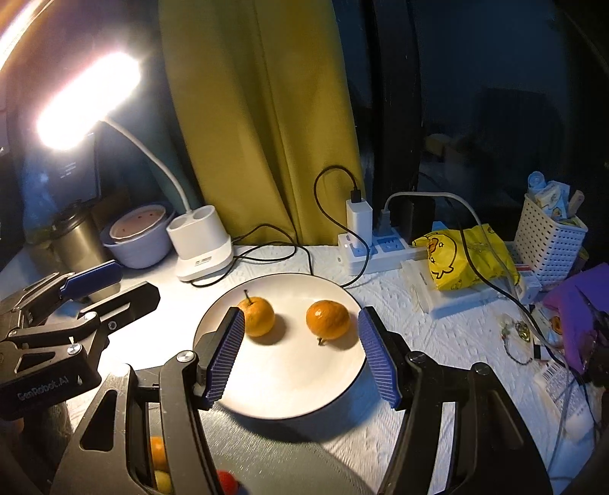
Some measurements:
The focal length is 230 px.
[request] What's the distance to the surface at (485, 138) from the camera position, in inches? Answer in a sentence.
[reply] Looking through the camera, the surface at (485, 138) is about 11.2 inches away.
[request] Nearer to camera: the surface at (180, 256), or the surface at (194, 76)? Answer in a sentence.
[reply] Of the surface at (180, 256) and the surface at (194, 76), the camera is closer to the surface at (194, 76).
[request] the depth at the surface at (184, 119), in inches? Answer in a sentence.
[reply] Seen from the camera, the surface at (184, 119) lies at a depth of 10.8 inches.
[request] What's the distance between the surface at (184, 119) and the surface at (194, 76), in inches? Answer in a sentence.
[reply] The segment joining the surface at (184, 119) and the surface at (194, 76) has a length of 2.9 inches.
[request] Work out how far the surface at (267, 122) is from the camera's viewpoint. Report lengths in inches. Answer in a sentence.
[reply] The image puts the surface at (267, 122) at a depth of 10.7 inches.
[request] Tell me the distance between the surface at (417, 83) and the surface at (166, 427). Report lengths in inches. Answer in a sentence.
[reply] The surface at (417, 83) and the surface at (166, 427) sit about 16.3 inches from each other.
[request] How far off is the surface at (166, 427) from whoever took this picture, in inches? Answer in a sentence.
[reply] Seen from the camera, the surface at (166, 427) lies at a depth of 1.6 inches.
